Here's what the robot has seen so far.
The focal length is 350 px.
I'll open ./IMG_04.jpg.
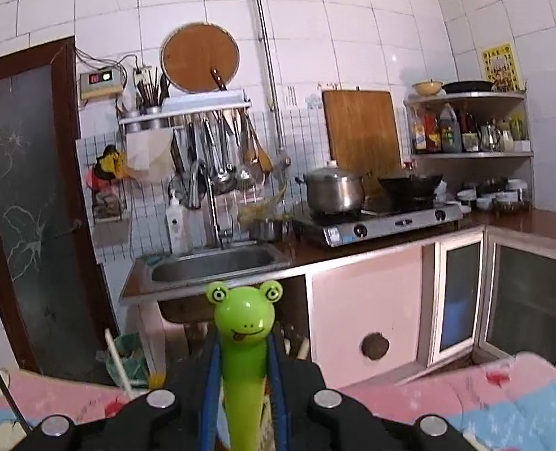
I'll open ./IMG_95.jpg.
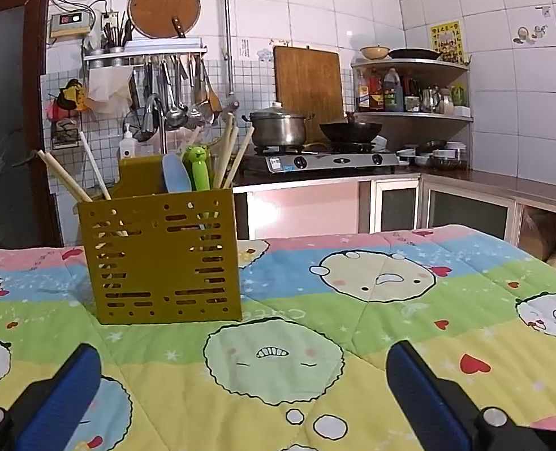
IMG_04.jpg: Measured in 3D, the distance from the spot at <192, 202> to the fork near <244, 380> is 4.7 ft.
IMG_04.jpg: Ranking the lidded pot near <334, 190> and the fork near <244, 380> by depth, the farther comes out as the lidded pot.
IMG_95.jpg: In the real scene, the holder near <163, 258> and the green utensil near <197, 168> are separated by 0.3 ft, point to point.
